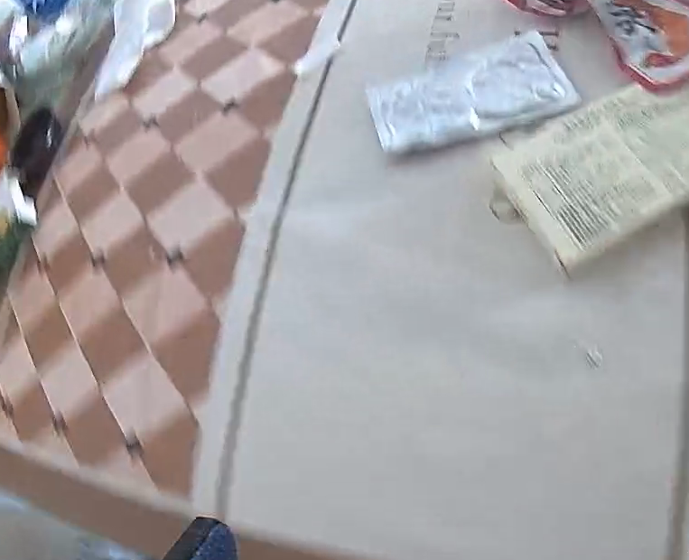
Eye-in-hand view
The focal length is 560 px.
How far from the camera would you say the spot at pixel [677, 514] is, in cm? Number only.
19.3
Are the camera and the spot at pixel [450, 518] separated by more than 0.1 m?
Yes.
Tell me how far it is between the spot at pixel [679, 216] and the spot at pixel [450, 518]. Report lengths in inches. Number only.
7.7
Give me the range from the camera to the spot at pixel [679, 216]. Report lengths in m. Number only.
0.249
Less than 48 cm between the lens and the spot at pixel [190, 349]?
Yes.
